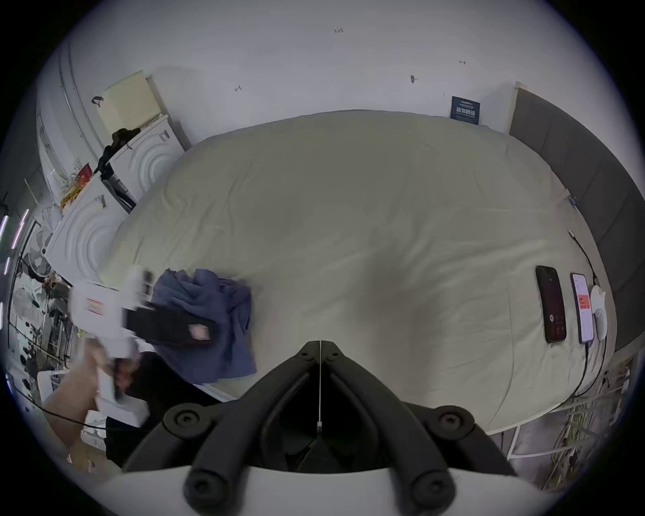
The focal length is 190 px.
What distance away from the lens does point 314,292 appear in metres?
0.278

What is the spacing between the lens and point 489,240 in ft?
0.869

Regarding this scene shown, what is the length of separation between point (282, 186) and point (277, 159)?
0.170 meters

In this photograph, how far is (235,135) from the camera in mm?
862

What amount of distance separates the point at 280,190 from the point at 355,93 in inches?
32.37

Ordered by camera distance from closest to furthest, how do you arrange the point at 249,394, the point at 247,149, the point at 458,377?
1. the point at 249,394
2. the point at 458,377
3. the point at 247,149

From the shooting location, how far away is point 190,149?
3.180 ft

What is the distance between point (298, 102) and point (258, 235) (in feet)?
3.177

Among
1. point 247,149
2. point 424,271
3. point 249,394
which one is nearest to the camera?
point 249,394

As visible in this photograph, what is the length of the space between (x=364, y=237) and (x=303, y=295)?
0.457 ft

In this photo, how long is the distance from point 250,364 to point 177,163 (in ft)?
4.150

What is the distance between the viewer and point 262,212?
0.394m

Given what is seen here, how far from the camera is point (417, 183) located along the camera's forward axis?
36.8cm

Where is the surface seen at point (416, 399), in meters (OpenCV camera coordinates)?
(0.116, 0.175, 0.175)

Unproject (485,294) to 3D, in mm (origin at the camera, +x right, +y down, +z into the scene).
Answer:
(254, 56, 222)

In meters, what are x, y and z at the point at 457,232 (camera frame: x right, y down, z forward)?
(0.243, -0.047, 0.287)

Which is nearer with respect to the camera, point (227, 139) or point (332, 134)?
point (332, 134)

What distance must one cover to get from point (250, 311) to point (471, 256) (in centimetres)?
37.1

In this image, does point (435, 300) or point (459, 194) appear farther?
point (459, 194)

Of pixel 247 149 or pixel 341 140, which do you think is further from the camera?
pixel 247 149

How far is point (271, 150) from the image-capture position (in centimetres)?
58.7

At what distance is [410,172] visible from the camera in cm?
39.4

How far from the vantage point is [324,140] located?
1.842 ft
